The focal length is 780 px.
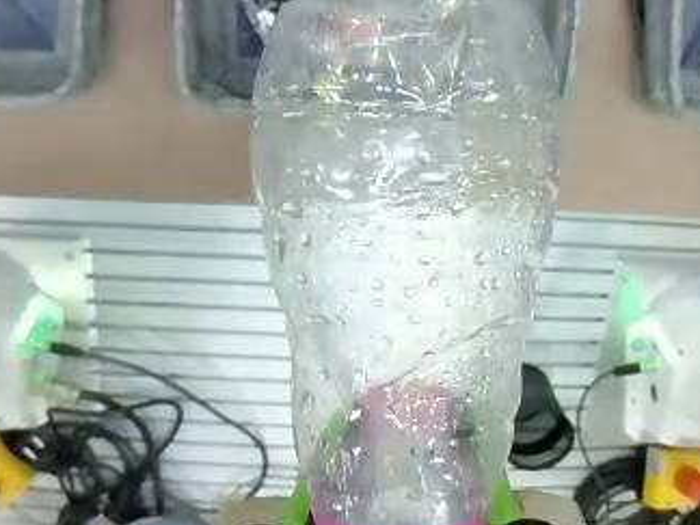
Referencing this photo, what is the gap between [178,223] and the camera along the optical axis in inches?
31.64

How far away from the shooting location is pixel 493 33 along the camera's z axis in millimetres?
101

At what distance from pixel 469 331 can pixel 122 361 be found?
2.673ft

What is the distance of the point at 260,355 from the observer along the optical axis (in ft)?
2.849

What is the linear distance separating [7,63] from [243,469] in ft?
1.814

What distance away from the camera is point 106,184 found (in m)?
0.641

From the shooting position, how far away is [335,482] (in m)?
0.107

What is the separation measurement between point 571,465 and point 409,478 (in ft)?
3.012

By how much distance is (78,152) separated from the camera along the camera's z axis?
0.631 m

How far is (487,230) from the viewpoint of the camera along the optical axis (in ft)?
0.328

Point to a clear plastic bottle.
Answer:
[407, 217]

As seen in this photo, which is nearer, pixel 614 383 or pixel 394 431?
pixel 394 431

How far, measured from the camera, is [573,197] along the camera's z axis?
0.665 m

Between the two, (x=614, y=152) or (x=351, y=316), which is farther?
(x=614, y=152)

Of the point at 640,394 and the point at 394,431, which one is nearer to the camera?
the point at 394,431

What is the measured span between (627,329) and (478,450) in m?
0.816

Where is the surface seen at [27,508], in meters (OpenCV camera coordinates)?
(-0.427, 0.326, 0.944)

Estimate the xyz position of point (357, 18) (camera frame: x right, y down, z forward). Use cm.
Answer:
(0.1, -3.2, 10.1)
